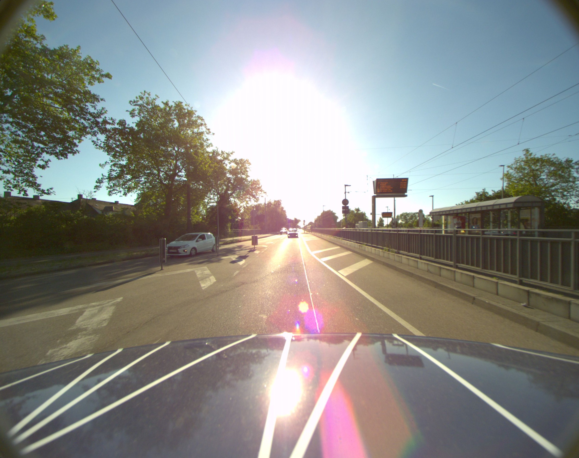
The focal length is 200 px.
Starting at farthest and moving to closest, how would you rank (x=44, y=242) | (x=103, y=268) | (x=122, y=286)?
(x=44, y=242), (x=103, y=268), (x=122, y=286)

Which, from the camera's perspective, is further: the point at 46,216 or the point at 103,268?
the point at 46,216

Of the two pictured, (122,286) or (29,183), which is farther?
(29,183)

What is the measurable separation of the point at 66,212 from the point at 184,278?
17346mm

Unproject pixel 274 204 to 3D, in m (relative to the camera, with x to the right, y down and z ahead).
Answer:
(-6.44, -10.39, 79.30)

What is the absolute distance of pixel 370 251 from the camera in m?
10.3

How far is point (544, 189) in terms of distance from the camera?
23764 mm

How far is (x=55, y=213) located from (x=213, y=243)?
10584mm

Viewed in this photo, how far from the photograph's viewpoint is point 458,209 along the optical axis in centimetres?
1774

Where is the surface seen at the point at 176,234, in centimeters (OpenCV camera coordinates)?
(-1263, 36, 2249)

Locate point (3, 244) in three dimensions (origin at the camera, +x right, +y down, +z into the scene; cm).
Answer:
(-1630, 78, 1153)

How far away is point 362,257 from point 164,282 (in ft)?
28.2

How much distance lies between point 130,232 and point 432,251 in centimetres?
2160

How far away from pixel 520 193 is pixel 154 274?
39658mm

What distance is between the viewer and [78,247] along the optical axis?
47.7 ft

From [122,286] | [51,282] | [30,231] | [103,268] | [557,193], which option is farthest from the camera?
[557,193]

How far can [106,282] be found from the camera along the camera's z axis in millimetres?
7163

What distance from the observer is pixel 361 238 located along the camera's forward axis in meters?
12.2

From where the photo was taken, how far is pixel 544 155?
26.7 m

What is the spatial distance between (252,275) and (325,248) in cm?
914

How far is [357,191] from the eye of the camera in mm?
24016

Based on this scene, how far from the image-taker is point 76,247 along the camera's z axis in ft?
47.0
